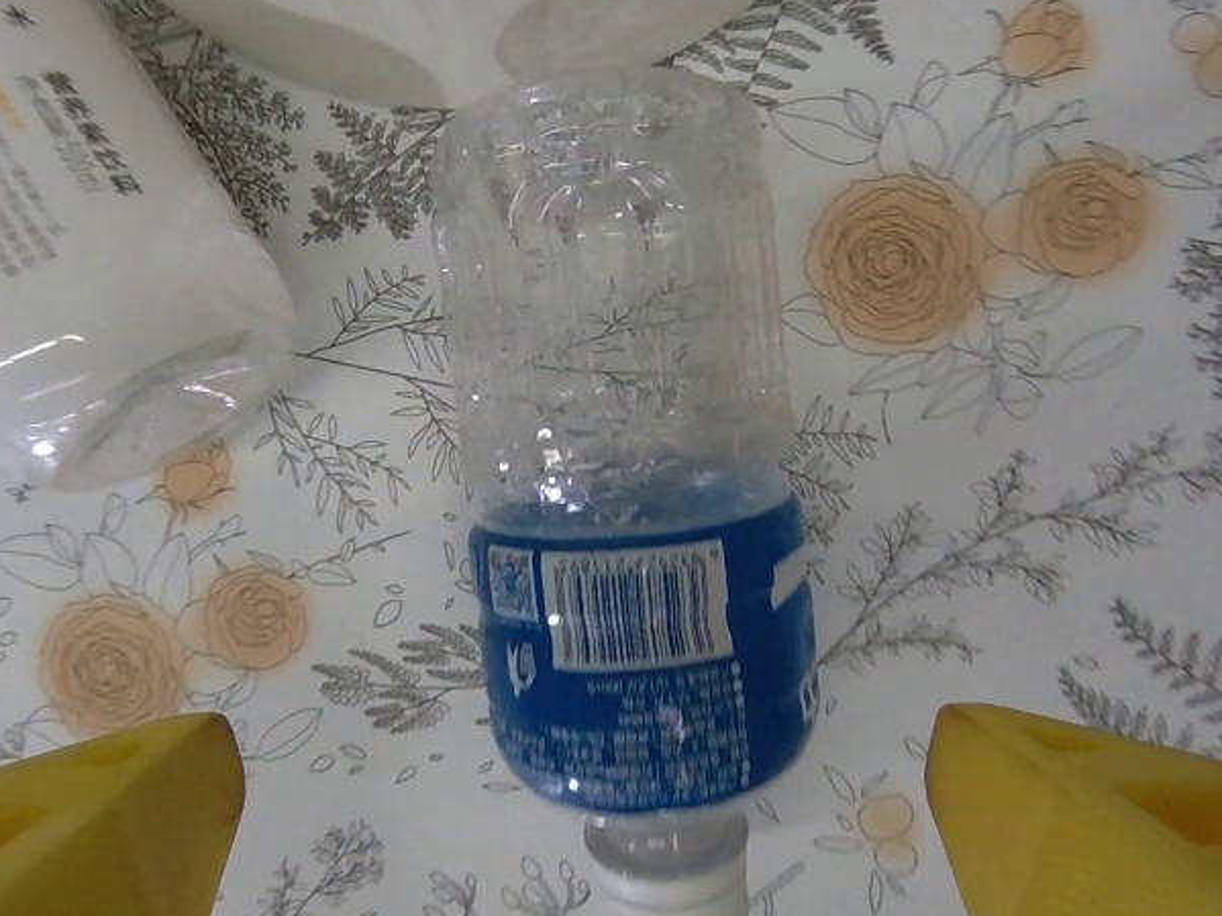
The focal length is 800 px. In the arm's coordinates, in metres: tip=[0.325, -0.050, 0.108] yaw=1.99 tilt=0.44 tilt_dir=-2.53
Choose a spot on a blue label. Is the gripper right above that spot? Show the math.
Blue label: pixel (631, 549)
Where the gripper would land: (601, 670)
Offset right in the picture ≈ 0.005 m
Offset up in the picture ≈ 0.019 m
Picture right, in the arm's axes = (cos(yaw), sin(yaw)) = (cos(1.99), sin(1.99)) = (-0.407, 0.913)
Picture up, in the arm's axes = (-sin(yaw), cos(yaw)) = (-0.913, -0.407)
Move = offset right × picture right + offset up × picture up = 0.005 × (-0.407, 0.913) + 0.019 × (-0.913, -0.407) = (-0.019, -0.003) m
Target = tip + move = (0.325, -0.050) + (-0.019, -0.003) = (0.306, -0.053) m
Distance to move = √((-0.019)² + (-0.003)²) = 0.019 m
Lined up (within 0.02 m)? 0.019 < 0.02, so yes
